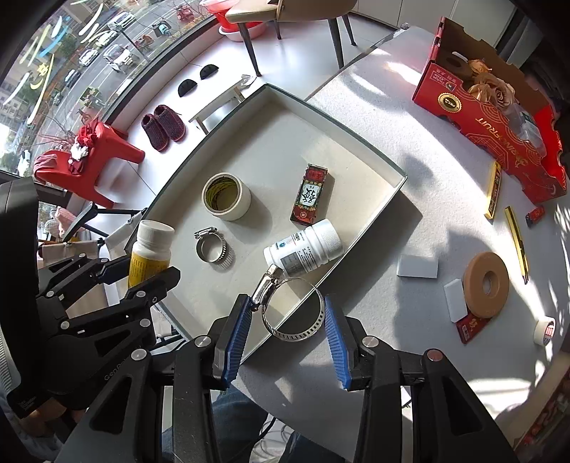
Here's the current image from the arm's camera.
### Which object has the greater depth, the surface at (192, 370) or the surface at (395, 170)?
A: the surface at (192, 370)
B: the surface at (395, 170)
B

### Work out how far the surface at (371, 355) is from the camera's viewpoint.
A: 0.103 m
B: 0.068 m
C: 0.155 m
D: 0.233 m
B

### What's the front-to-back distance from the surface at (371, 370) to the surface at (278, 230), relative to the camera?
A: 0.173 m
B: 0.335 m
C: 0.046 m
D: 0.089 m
A

